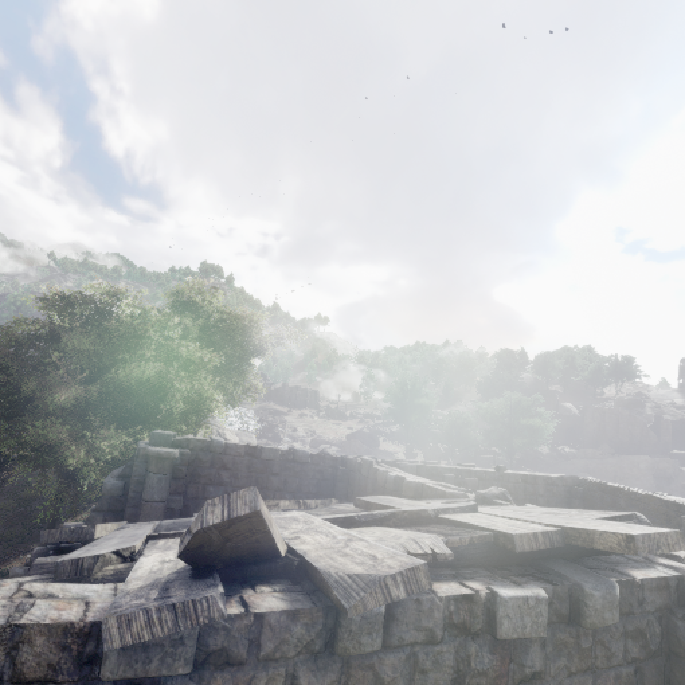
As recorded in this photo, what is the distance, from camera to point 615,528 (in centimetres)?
421

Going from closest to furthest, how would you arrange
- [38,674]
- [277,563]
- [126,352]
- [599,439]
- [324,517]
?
[38,674] → [277,563] → [324,517] → [126,352] → [599,439]

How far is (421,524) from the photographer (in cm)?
564

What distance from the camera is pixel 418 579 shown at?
3.11 metres

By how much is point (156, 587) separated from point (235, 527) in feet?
2.34

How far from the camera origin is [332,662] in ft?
10.7

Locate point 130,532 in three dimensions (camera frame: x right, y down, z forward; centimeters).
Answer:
(-331, 299, 692)

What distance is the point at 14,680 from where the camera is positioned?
2.57m

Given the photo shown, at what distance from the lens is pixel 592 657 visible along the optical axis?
412 cm

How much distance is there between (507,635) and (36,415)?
47.7 ft

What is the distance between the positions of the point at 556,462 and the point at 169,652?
7560 cm

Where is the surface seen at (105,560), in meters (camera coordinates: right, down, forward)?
(-2.39, 2.21, 4.47)

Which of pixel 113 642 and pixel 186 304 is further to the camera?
pixel 186 304

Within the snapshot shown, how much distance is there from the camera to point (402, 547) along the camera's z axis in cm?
383

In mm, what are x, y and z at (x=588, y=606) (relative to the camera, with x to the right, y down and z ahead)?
(2281, 2443, 4021)

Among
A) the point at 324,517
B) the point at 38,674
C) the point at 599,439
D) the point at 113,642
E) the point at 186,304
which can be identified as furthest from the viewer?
the point at 599,439

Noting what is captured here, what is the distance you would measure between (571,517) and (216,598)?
4.33 m

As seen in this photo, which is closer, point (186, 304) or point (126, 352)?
point (126, 352)

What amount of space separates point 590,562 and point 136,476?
10196 millimetres

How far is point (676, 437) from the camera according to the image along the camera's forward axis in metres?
67.8

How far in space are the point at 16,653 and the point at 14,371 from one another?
1494 centimetres

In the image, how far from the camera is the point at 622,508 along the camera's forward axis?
14910 millimetres
